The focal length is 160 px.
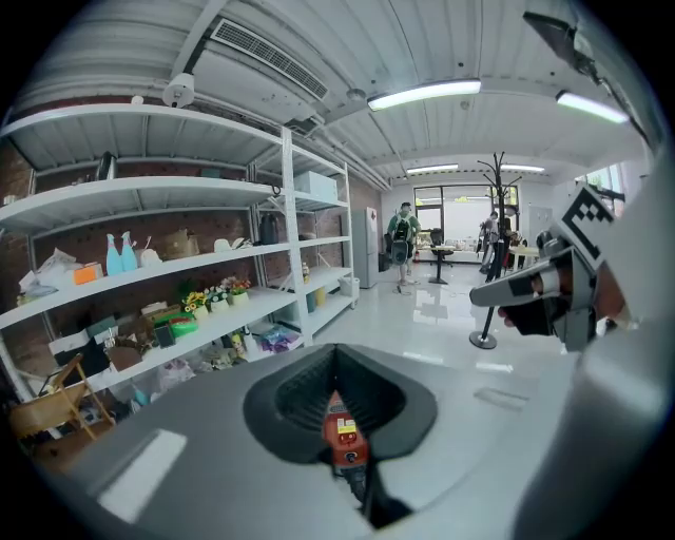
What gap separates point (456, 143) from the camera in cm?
226.4

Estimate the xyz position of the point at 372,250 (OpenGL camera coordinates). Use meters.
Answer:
(0.675, 0.398, -2.902)

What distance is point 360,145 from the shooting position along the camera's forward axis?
2.695m

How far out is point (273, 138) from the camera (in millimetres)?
920

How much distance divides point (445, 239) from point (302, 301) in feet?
17.068

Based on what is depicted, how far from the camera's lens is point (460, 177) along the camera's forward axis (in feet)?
12.421

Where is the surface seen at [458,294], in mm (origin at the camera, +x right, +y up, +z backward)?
(2024, -381, -2268)

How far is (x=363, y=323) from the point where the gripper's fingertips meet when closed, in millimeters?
1833

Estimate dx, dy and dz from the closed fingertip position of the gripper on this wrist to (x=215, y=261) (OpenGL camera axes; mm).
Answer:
(-648, 111, -619)

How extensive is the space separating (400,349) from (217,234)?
196.7 centimetres

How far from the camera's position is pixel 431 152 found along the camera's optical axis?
8.568ft

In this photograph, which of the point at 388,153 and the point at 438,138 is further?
the point at 388,153

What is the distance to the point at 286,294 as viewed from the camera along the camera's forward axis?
4.176 ft

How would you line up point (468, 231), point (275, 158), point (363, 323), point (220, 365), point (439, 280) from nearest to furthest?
point (220, 365), point (275, 158), point (363, 323), point (439, 280), point (468, 231)

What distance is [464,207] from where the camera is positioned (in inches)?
158.59

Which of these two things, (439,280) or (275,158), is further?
(439,280)

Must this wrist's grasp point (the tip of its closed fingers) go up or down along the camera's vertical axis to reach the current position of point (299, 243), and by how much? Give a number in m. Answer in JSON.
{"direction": "up", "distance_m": 0.284}

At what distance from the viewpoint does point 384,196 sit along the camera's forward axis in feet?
16.789

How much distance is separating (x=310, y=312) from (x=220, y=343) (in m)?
0.965

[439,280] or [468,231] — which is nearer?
[439,280]

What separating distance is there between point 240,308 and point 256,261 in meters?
0.633

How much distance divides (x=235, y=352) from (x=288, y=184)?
1.358 m

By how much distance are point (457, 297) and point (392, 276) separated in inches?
62.79

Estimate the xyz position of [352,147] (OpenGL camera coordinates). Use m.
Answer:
(0.335, 2.563, -2.777)

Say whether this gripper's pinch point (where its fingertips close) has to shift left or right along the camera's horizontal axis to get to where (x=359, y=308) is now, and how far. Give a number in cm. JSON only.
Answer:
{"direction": "right", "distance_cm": 31.2}

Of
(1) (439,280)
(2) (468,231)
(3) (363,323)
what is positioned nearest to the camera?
(3) (363,323)

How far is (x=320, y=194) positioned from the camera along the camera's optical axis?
4.901ft
